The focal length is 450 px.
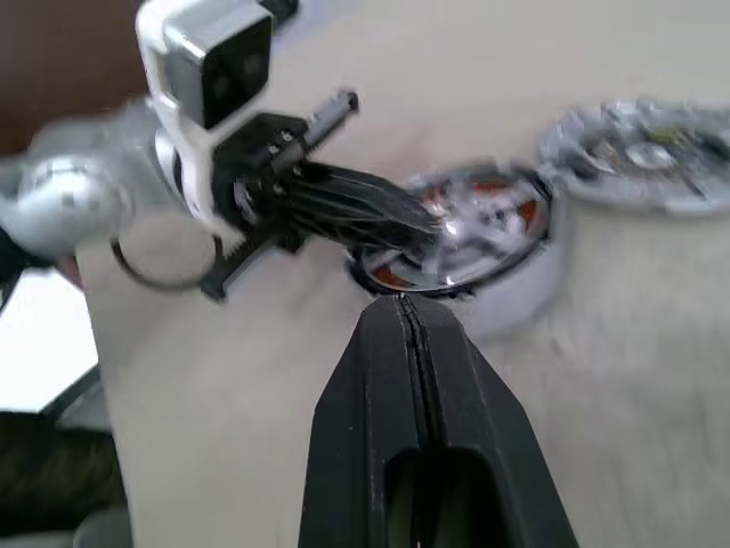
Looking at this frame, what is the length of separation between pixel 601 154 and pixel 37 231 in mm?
284

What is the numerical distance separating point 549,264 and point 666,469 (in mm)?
83

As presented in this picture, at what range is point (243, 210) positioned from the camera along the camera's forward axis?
0.20 metres

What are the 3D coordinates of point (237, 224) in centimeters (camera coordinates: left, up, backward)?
(5.4, 2.2, -20.3)

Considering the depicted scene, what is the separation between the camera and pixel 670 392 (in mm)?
136

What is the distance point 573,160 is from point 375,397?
193mm

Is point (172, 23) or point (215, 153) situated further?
point (215, 153)

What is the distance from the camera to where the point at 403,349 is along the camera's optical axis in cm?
7.2

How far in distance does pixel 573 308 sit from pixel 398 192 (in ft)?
0.26

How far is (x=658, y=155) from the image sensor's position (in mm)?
193

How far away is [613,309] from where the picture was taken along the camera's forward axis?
162 millimetres

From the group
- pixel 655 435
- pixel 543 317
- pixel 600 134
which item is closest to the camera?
pixel 655 435

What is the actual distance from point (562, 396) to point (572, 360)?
14 mm

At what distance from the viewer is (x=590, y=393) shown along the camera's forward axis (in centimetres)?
14.7

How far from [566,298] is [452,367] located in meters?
0.12

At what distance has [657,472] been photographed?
0.410ft

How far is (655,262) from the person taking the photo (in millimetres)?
167

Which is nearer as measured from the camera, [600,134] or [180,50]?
[180,50]

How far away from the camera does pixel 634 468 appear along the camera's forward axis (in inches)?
5.05

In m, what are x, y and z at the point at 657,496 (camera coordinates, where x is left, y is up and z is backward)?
(-0.080, -0.060, -0.122)

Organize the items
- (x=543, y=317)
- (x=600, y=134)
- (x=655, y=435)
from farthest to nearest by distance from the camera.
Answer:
(x=600, y=134)
(x=543, y=317)
(x=655, y=435)

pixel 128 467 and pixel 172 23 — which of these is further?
pixel 128 467

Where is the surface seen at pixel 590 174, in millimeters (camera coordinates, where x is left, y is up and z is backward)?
(-103, 45, -202)
